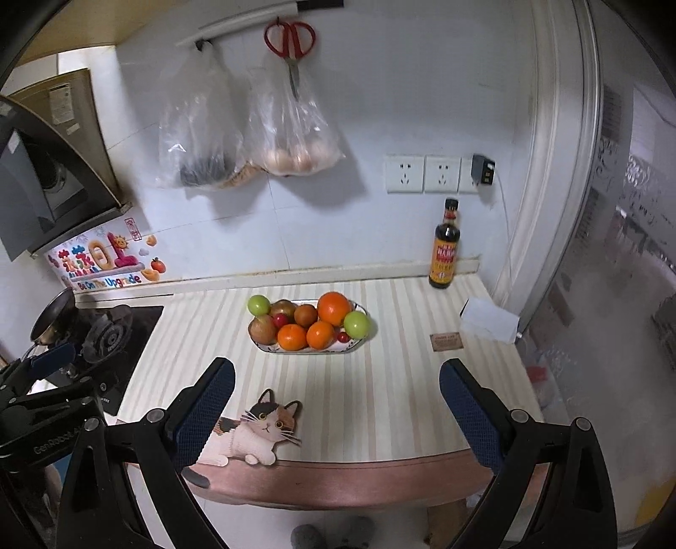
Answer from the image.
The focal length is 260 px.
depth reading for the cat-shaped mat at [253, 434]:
42.1 centimetres
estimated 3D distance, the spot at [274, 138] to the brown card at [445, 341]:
53.4 centimetres
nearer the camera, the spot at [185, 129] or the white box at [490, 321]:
the spot at [185, 129]
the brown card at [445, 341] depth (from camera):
54.4 centimetres
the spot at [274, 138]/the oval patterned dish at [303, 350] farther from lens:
the oval patterned dish at [303, 350]
